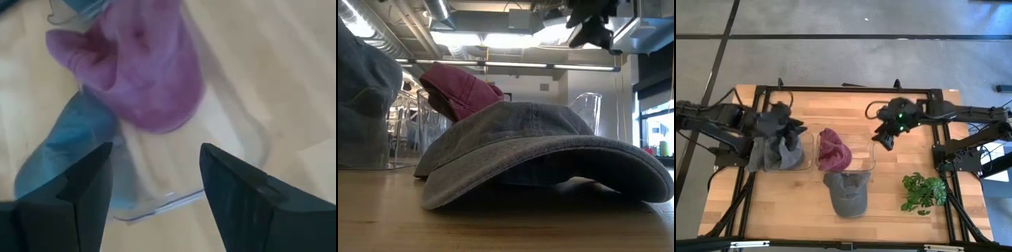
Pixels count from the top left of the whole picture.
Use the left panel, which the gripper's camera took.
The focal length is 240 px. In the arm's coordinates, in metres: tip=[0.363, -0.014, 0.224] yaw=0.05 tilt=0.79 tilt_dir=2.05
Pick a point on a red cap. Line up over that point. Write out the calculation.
Red cap: pixel (152, 58)
Spot straight below the gripper: (214, 186)
Gap right in the picture ≈ -0.038 m
Gap up in the picture ≈ 0.126 m
Picture right, in the arm's axes = (cos(yaw), sin(yaw)) = (cos(0.05), sin(0.05)) = (0.999, 0.050)
Picture up, in the arm's axes = (-sin(yaw), cos(yaw)) = (-0.050, 0.999)
Move = gap right × picture right + gap up × picture up = -0.038 × (0.999, 0.050) + 0.126 × (-0.050, 0.999) = (-0.044, 0.124) m
New position = tip + move = (0.363, -0.014) + (-0.044, 0.124) = (0.319, 0.110) m
Length of the move = √((-0.044)² + 0.124²) = 0.132 m
Lined up to begin with (within 0.02 m)? 0.132 ≥ 0.02, so no
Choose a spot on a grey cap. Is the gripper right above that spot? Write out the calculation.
Grey cap: pixel (70, 151)
Spot straight below the gripper: (214, 186)
Gap right in the picture ≈ -0.186 m
Gap up in the picture ≈ 0.049 m
Picture right, in the arm's axes = (cos(yaw), sin(yaw)) = (cos(0.05), sin(0.05)) = (0.999, 0.050)
Picture up, in the arm's axes = (-sin(yaw), cos(yaw)) = (-0.050, 0.999)
Move = gap right × picture right + gap up × picture up = -0.186 × (0.999, 0.050) + 0.049 × (-0.050, 0.999) = (-0.188, 0.040) m
New position = tip + move = (0.363, -0.014) + (-0.188, 0.040) = (0.175, 0.026) m
Length of the move = √((-0.188)² + 0.040²) = 0.192 m
Lined up (within 0.02 m)? 0.192 ≥ 0.02, so no
